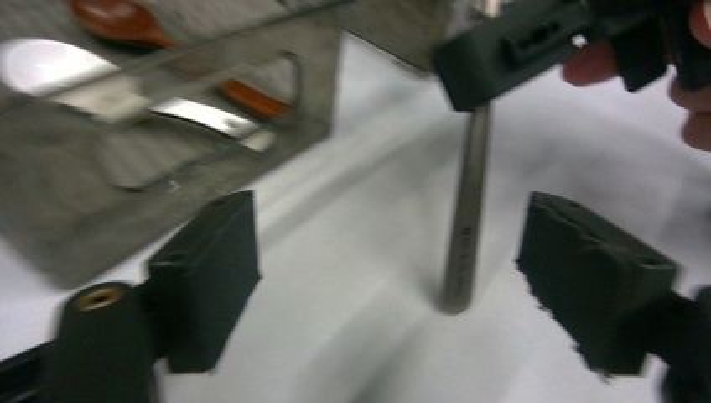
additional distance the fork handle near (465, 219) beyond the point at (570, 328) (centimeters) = 5.4
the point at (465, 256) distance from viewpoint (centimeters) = 13.4
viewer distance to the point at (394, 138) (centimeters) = 21.9
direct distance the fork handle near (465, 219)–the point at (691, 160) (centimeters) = 22.5
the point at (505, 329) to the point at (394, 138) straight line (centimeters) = 12.0
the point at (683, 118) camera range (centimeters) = 28.1
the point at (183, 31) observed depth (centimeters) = 26.1
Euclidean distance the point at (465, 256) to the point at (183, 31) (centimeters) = 25.3
